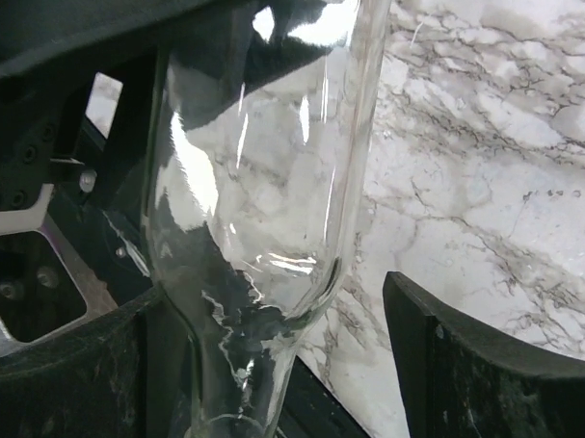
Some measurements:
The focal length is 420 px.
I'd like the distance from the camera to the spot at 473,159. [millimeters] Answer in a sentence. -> The range from the camera to the spot at 473,159 is 359 millimeters.
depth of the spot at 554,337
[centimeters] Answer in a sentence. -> The estimated depth of the spot at 554,337 from the camera is 32 centimeters.
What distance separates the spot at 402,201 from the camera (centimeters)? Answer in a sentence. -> From where the picture was taken, the spot at 402,201 is about 38 centimeters away.
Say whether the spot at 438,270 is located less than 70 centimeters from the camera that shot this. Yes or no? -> yes
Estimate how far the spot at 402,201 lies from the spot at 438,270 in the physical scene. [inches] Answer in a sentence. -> The estimated distance from the spot at 402,201 to the spot at 438,270 is 3 inches.
